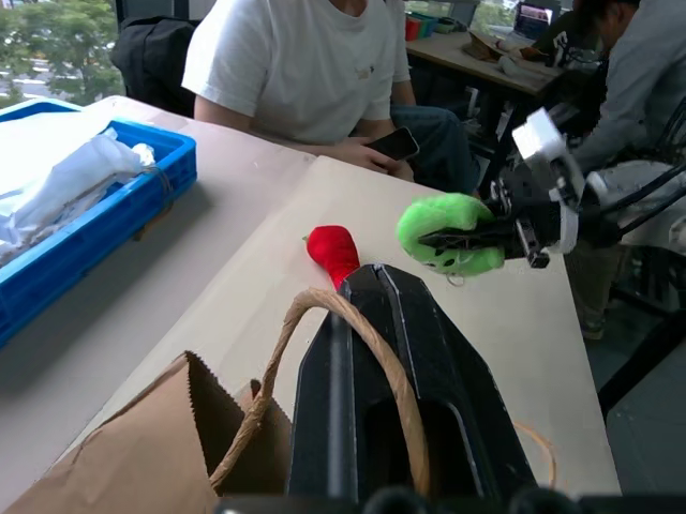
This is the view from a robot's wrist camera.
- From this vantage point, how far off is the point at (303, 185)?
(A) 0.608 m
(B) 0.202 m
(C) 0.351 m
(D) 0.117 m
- (A)
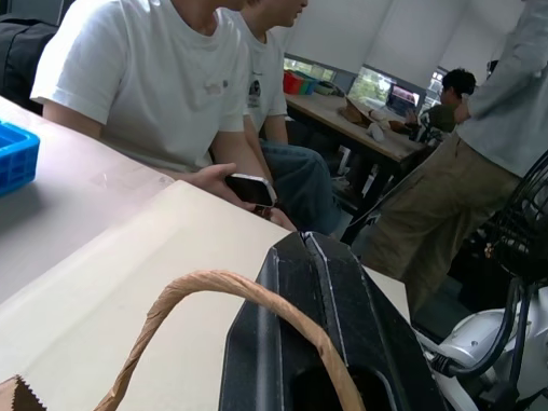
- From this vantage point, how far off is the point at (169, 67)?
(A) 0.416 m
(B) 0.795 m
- (B)
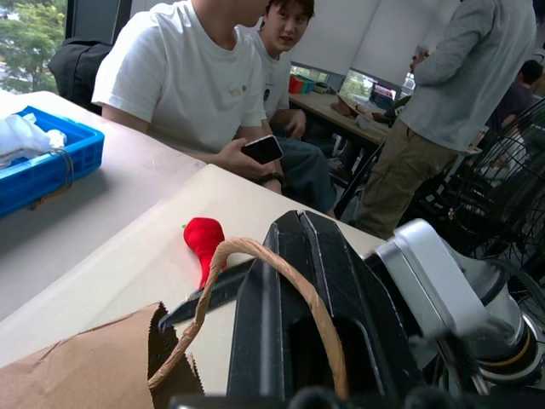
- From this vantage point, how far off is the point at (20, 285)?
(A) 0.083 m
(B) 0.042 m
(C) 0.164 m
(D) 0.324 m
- (D)
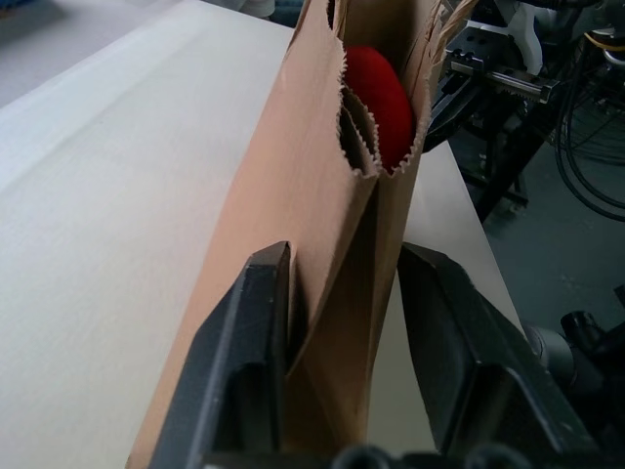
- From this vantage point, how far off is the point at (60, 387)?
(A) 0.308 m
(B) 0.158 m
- (B)
